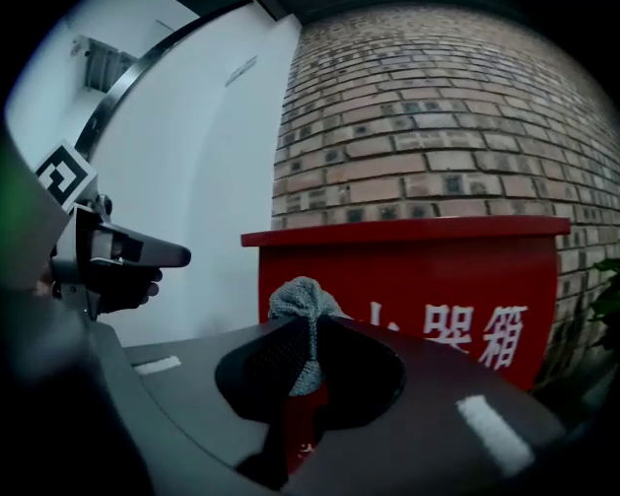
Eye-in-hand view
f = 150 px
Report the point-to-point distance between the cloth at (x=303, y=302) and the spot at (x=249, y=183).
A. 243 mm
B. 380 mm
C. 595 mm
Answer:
B
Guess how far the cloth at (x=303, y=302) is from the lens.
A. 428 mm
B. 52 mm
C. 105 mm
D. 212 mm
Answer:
C
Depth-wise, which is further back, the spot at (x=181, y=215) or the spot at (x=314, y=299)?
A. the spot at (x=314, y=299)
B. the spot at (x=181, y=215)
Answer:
B
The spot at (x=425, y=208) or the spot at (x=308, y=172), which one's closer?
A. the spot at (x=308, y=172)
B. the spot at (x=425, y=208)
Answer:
B
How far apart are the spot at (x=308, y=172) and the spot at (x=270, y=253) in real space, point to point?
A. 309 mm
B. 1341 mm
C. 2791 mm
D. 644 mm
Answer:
A
